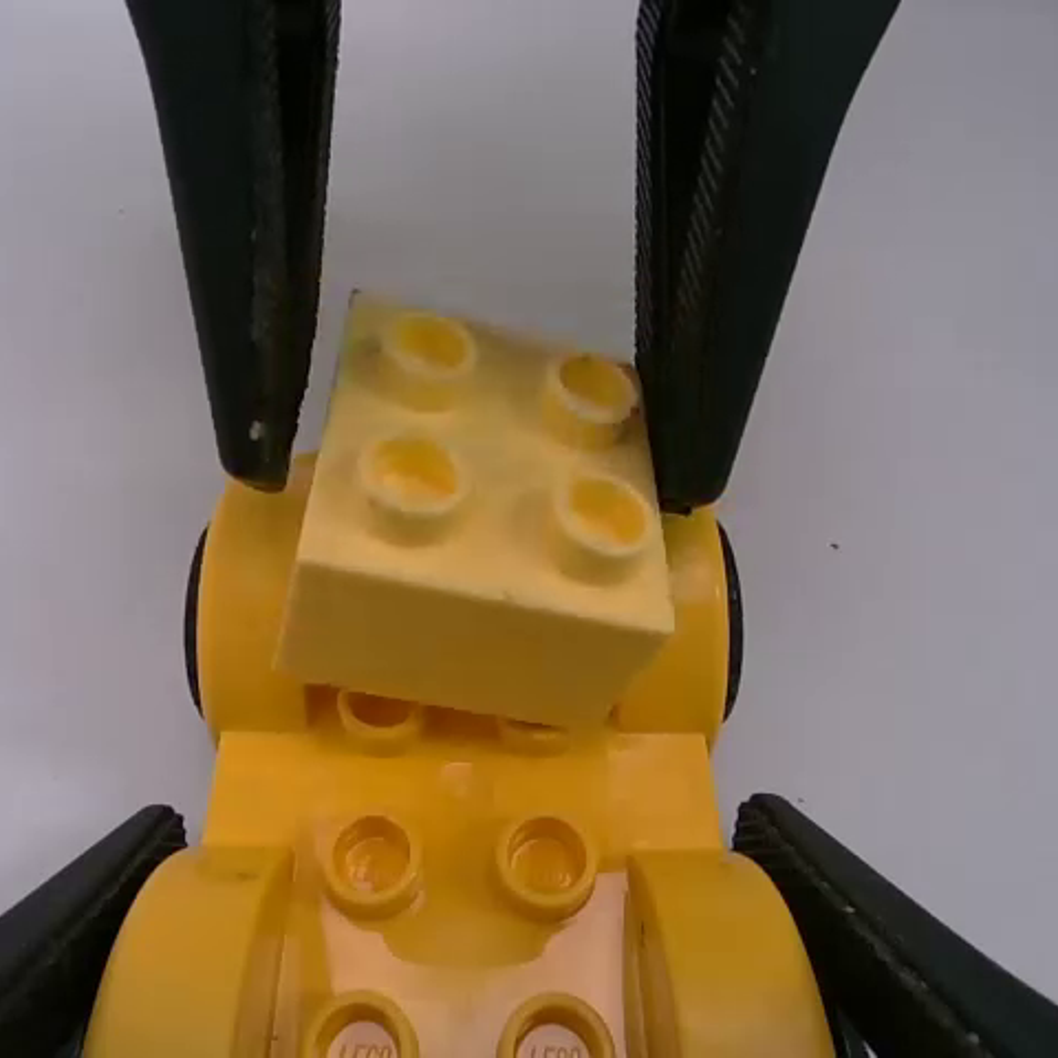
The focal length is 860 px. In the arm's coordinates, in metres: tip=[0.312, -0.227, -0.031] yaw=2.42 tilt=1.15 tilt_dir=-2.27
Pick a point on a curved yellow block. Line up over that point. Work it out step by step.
Curved yellow block: pixel (717, 975)
Spot straight below the gripper: (459, 849)
Gap right in the picture ~ 0.021 m
Gap up in the picture ~ -0.018 m
Picture right, in the arm's axes = (cos(yaw), sin(yaw)) = (cos(2.42), sin(2.42)) = (-0.751, 0.661)
Picture up, in the arm's axes = (-sin(yaw), cos(yaw)) = (-0.661, -0.751)
Move = gap right * picture right + gap up * picture up = 0.021 * (-0.751, 0.661) + (-0.018) * (-0.661, -0.751) = (-0.004, 0.027) m
Target = tip + move = (0.312, -0.227) + (-0.004, 0.027) = (0.308, -0.200) m
Length of the move = sqrt((-0.004)**2 + 0.027**2) = 0.027 m
Lined up already (within 0.02 m)? 0.027 >= 0.02, so no
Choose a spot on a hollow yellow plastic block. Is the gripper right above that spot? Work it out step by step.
Hollow yellow plastic block: pixel (483, 556)
Spot straight below the gripper: (459, 849)
Gap right in the picture ~ 0.005 m
Gap up in the picture ~ 0.011 m
Picture right, in the arm's axes = (cos(yaw), sin(yaw)) = (cos(2.42), sin(2.42)) = (-0.751, 0.661)
Picture up, in the arm's axes = (-sin(yaw), cos(yaw)) = (-0.661, -0.751)
Move = gap right * picture right + gap up * picture up = 0.005 * (-0.751, 0.661) + 0.011 * (-0.661, -0.751) = (-0.011, -0.005) m
Target = tip + move = (0.312, -0.227) + (-0.011, -0.005) = (0.301, -0.232) m
Length of the move = sqrt((-0.011)**2 + (-0.005)**2) = 0.012 m
Lined up (within 0.02 m)? 0.012 < 0.02, so yes
